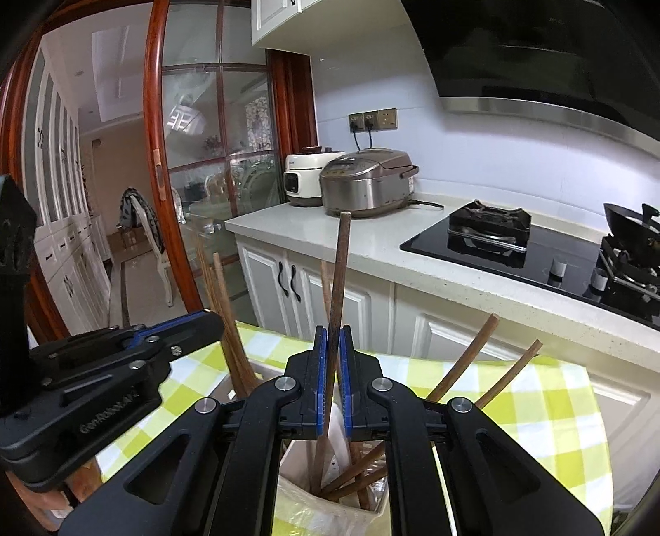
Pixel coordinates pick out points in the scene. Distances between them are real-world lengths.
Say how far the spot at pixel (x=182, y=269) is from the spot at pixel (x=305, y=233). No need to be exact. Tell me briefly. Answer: About 67 centimeters, straight-line.
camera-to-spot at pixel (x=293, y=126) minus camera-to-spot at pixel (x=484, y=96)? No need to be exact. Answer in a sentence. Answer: It's 67 centimeters deeper.
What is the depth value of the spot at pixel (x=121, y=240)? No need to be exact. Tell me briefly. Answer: 368 centimeters or so.
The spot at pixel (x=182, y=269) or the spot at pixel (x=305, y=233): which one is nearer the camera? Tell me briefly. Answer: Looks like the spot at pixel (x=305, y=233).
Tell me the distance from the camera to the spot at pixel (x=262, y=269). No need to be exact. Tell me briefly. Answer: Maybe 95 centimeters.
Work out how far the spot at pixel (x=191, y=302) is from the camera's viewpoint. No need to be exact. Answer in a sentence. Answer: It's about 108 centimeters away.
